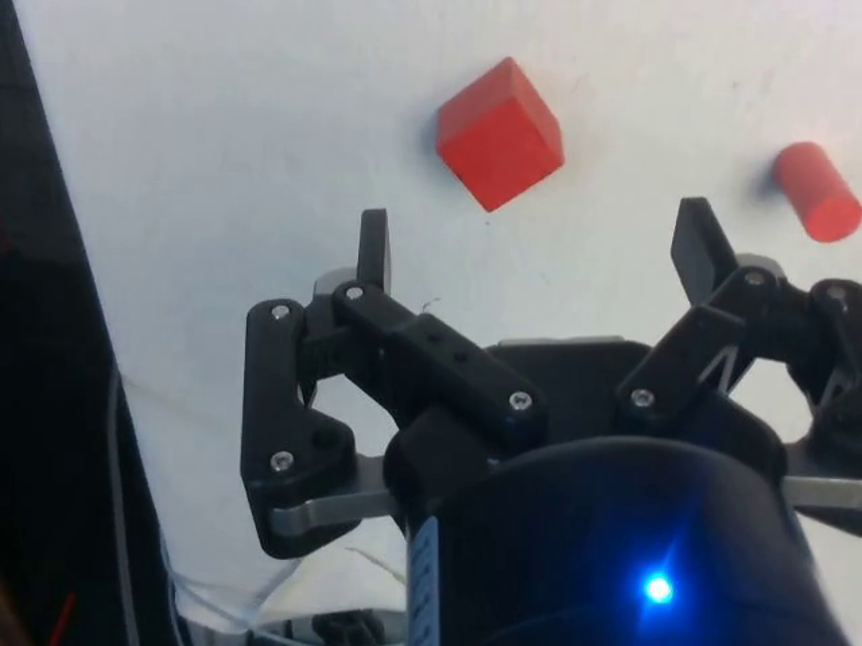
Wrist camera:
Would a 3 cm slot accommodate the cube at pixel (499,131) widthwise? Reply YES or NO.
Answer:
NO
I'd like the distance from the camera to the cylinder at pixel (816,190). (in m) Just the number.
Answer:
0.429
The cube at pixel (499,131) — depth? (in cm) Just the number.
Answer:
41.2
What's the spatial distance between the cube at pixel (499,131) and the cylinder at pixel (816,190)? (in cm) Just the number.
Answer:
16.9
